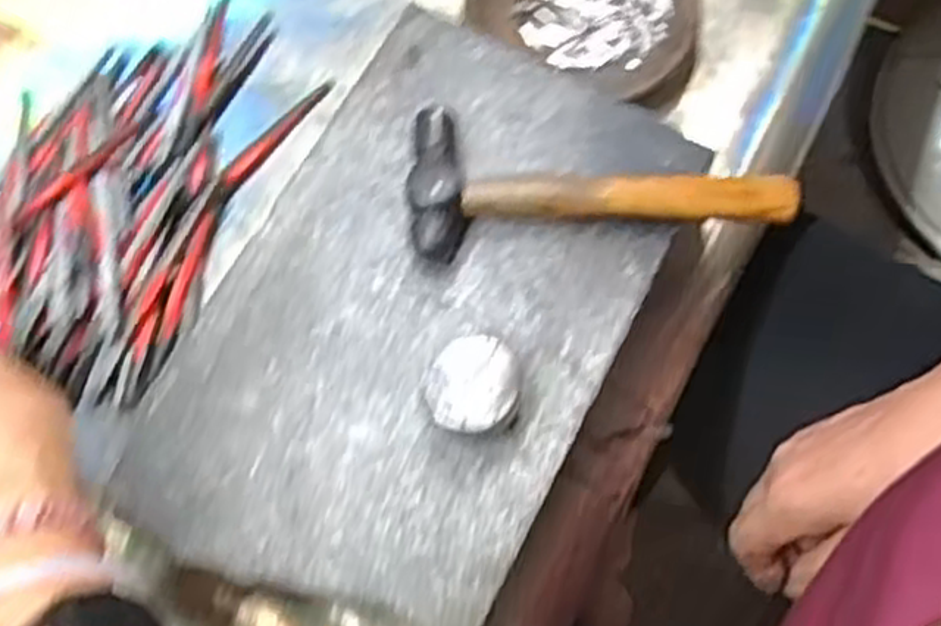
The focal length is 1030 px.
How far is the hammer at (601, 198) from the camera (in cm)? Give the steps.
Opposite edges: (412, 140), (795, 218)
True size across the view ≈ 15.6 cm
Size in the image = sqrt((795 - 412)^2 + (218 - 140)^2) = 391 px
Distance = focal length * true size / size in the image = 1030 * 15.6 / 391 = 41.1 cm
